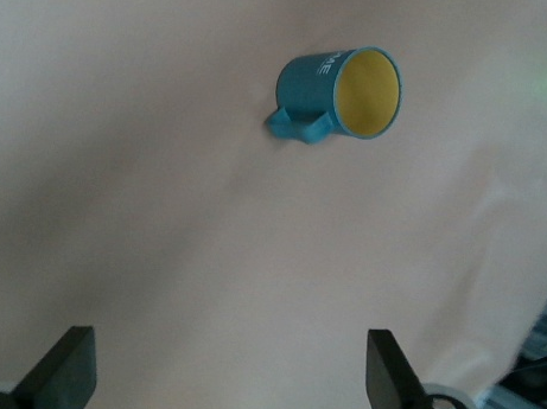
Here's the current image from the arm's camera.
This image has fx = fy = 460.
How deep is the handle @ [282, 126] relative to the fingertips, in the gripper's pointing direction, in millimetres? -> About 288 mm along the axis.
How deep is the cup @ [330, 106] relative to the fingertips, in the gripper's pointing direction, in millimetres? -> About 239 mm along the axis.
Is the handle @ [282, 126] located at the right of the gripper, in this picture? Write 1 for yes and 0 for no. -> 1
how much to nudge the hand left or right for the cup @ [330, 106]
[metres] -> 0.069 m to the right, approximately.
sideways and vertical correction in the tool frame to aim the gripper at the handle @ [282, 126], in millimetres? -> The gripper should go 31 mm to the right and 74 mm up.
